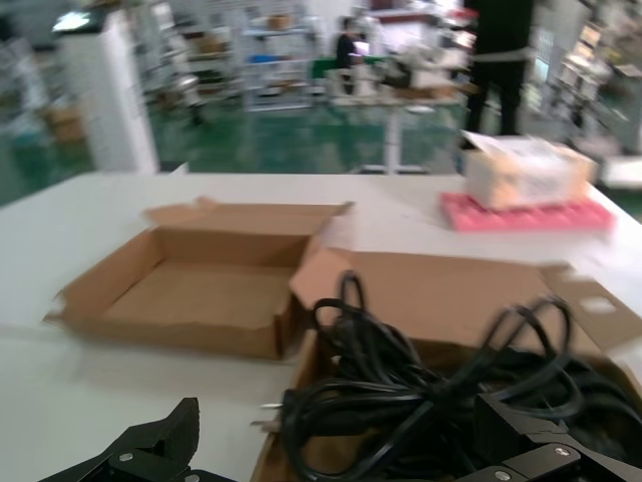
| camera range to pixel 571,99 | 2.2 m |
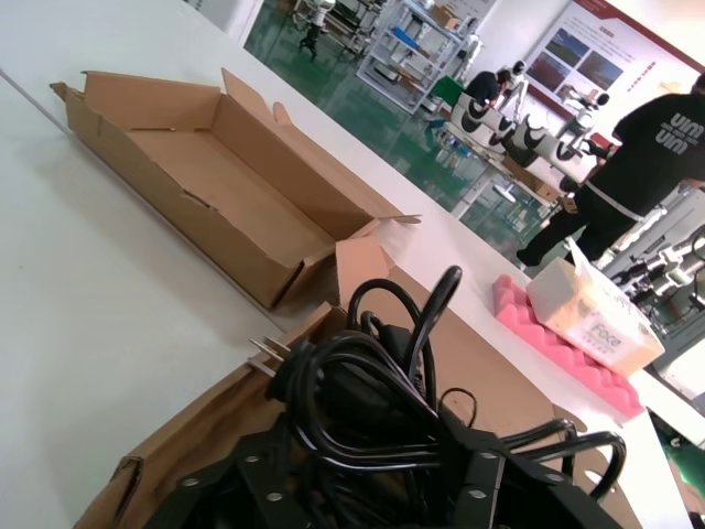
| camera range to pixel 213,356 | 0.3 m |
